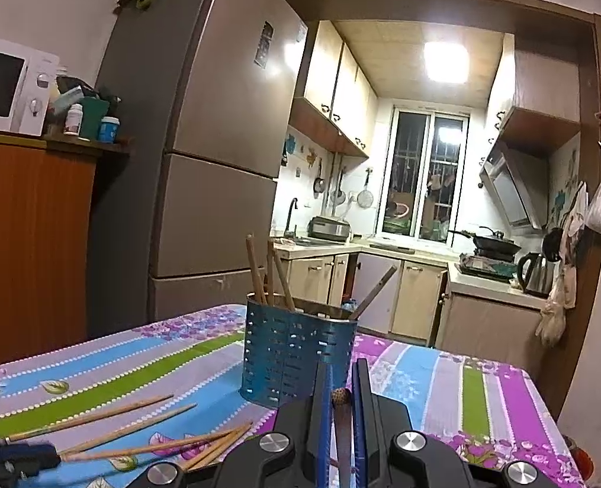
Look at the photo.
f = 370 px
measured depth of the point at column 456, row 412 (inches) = 18.3
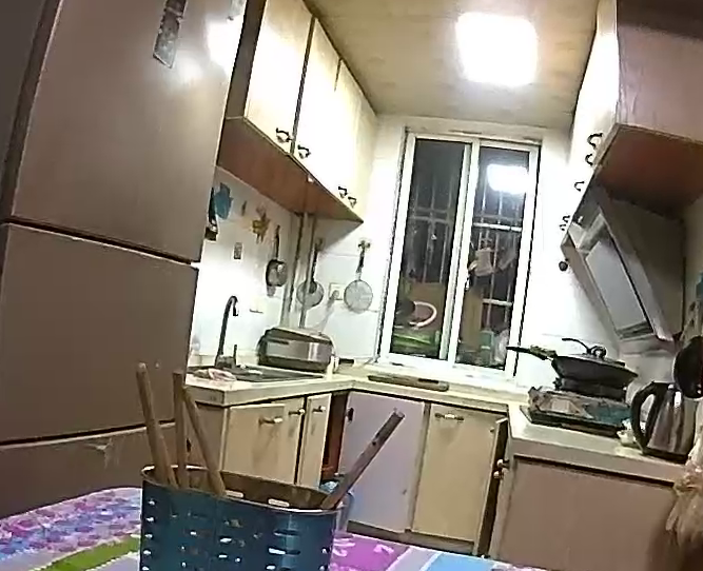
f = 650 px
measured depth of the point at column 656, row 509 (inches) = 57.5
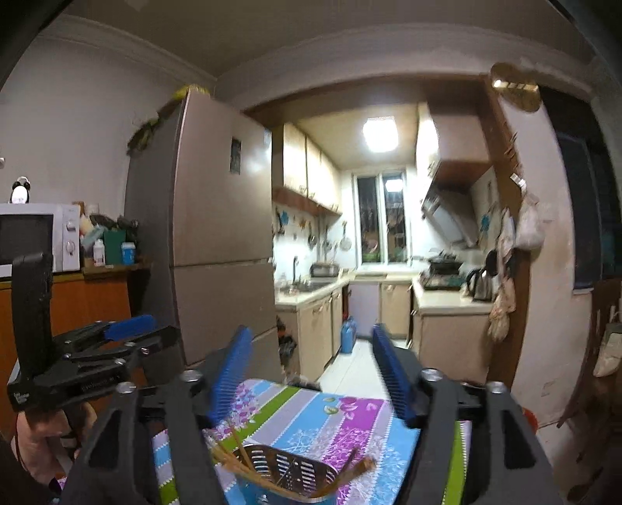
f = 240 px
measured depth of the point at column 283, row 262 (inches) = 99.9
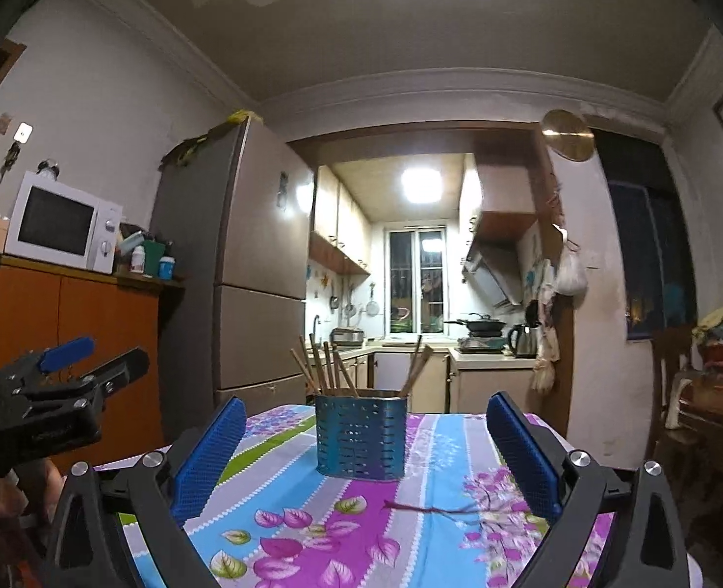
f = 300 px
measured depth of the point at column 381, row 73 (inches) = 61.3
